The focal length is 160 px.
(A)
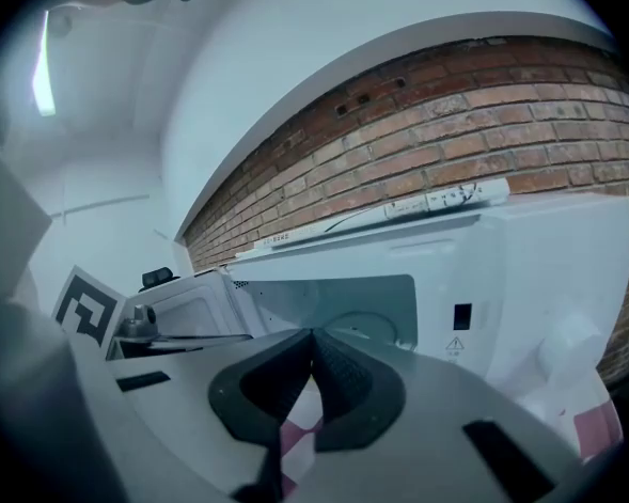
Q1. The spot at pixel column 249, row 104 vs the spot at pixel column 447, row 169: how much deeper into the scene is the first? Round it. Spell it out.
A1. Thirteen centimetres

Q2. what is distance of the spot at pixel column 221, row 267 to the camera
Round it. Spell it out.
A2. Twenty-six centimetres

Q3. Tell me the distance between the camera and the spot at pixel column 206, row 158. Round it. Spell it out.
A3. Sixty-eight centimetres

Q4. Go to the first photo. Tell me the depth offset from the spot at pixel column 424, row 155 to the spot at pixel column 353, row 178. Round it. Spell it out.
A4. Thirteen centimetres

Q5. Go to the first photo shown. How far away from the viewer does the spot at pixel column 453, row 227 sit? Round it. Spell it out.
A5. Eight centimetres

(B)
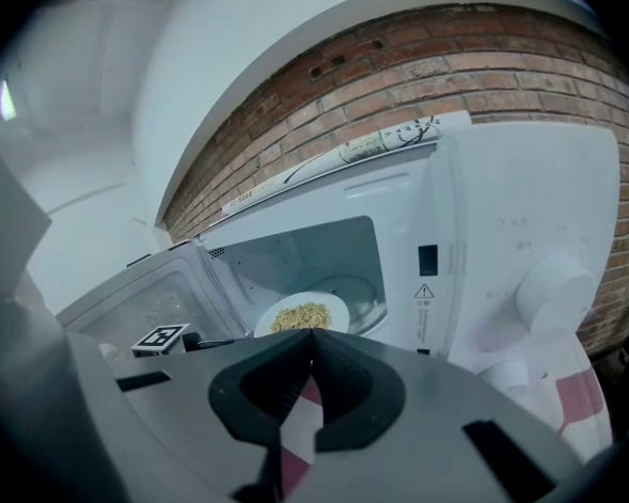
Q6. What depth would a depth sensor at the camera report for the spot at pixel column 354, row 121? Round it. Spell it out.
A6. Thirty-six centimetres

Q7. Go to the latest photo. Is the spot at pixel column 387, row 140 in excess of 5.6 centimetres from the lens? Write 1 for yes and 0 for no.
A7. 1

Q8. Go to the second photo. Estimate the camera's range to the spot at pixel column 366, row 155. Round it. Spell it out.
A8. Nine centimetres

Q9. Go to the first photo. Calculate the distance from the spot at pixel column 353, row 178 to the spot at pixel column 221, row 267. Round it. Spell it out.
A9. Forty-two centimetres

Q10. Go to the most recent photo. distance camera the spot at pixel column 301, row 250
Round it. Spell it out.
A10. Forty-seven centimetres

